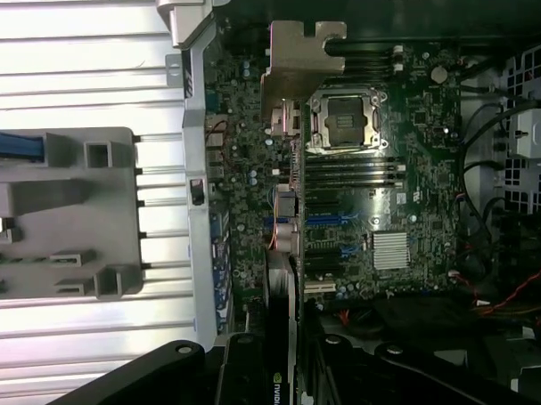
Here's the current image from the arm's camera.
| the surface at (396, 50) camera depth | 39.7 centimeters |
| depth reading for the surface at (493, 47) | 42.9 centimeters |
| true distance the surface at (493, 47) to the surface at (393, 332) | 36.2 centimeters |
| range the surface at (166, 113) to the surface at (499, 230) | 43.0 centimeters |
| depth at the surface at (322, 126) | 41.3 centimeters |
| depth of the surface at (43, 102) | 41.7 centimeters |
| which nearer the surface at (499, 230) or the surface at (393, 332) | the surface at (393, 332) |
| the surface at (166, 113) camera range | 42.5 centimeters |
